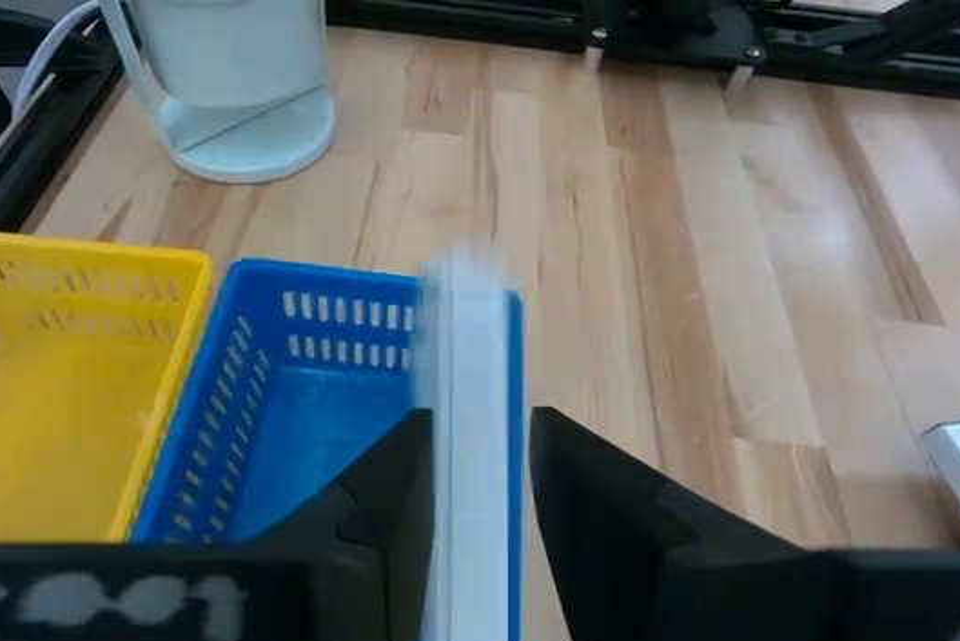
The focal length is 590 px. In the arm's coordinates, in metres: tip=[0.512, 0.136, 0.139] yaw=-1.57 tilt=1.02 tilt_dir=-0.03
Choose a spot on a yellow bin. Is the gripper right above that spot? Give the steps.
Yellow bin: at (24, 335)
Going straight down, the gripper lands at: (444, 616)
Gap right in the picture ≈ -0.195 m
Gap up in the picture ≈ 0.112 m
Picture right, in the arm's axes = (cos(yaw), sin(yaw)) = (cos(-1.57), sin(-1.57)) = (0.001, -1.000)
Picture up, in the arm's axes = (-sin(yaw), cos(yaw)) = (1.000, 0.001)
Move = gap right × picture right + gap up × picture up = -0.195 × (0.001, -1.000) + 0.112 × (1.000, 0.001) = (0.112, 0.195) m
New position = tip + move = (0.512, 0.136) + (0.112, 0.195) = (0.624, 0.331) m
Length of the move = √(0.112² + 0.195²) = 0.225 m
Lined up (within 0.02 m)? 0.225 ≥ 0.02, so no
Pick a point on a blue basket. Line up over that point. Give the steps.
Blue basket: at (298, 387)
Going straight down, the gripper lands at: (444, 616)
Gap right in the picture ≈ -0.066 m
Gap up in the picture ≈ 0.094 m
Picture right, in the arm's axes = (cos(yaw), sin(yaw)) = (cos(-1.57), sin(-1.57)) = (0.001, -1.000)
Picture up, in the arm's axes = (-sin(yaw), cos(yaw)) = (1.000, 0.001)
Move = gap right × picture right + gap up × picture up = -0.066 × (0.001, -1.000) + 0.094 × (1.000, 0.001) = (0.094, 0.066) m
New position = tip + move = (0.512, 0.136) + (0.094, 0.066) = (0.606, 0.202) m
Length of the move = √(0.094² + 0.066²) = 0.115 m
Lined up before moving (within 0.02 m)? 0.115 ≥ 0.02, so no
